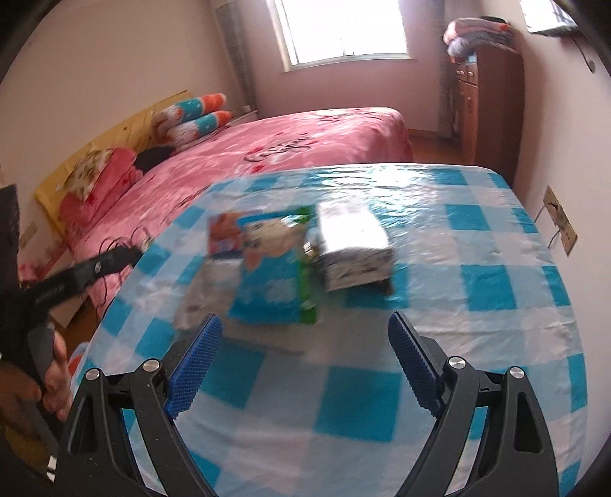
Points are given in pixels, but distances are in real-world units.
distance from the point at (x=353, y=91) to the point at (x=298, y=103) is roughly 69 centimeters
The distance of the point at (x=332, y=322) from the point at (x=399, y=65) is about 253 centimeters.
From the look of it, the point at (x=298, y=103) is 237 centimeters from the camera.
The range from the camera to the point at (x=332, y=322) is 20 centimeters.
